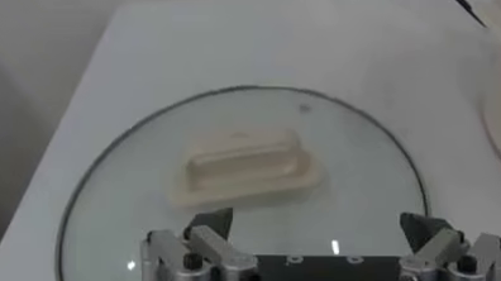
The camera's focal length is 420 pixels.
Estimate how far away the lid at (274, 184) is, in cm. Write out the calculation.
Actual size: about 28.0 cm
Endpoints: (56, 267), (393, 139)
Size in pixels = sqrt((393 - 56)^2 + (267 - 139)^2) = 360 px
Distance from the camera = focal length * actual size / size in pixels = 420 * 28.0 / 360 = 32.7 cm
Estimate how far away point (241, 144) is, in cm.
28.7
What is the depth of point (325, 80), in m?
0.441
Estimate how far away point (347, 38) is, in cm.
49.9
